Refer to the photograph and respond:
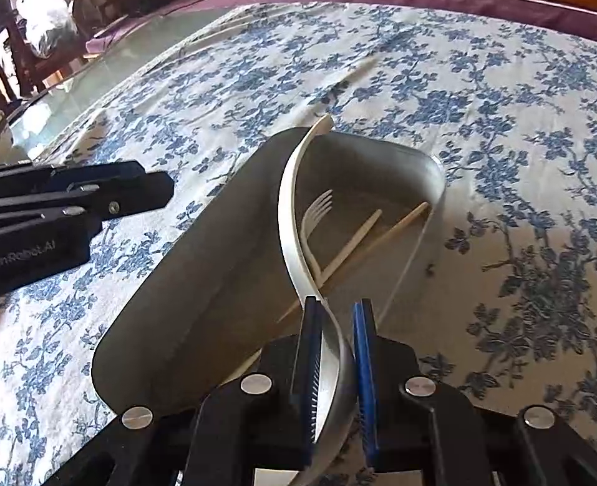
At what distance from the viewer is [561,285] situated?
19.4 cm

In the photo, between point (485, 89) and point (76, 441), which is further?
point (485, 89)

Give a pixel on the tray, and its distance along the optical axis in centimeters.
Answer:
[190, 269], 22.3 centimeters

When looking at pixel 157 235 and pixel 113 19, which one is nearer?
pixel 157 235

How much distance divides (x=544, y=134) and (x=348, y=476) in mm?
305

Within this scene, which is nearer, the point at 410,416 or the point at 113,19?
the point at 410,416

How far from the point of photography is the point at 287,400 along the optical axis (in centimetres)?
8.2

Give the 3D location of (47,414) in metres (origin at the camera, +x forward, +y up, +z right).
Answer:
(0.212, -0.124, -0.182)

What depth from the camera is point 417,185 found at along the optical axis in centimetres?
22.8

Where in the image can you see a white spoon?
[292,220]

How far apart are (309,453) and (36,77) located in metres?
1.711

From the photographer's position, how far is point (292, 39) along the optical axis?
1.630 ft

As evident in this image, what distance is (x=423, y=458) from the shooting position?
0.066 m

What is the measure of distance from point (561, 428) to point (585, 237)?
0.680 feet

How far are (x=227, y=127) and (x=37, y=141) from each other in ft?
1.239

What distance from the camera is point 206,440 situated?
65 millimetres

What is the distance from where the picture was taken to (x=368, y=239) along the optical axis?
0.804 feet

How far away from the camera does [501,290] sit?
20.5 centimetres

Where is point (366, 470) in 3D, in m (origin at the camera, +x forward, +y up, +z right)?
(0.163, -0.113, 0.030)
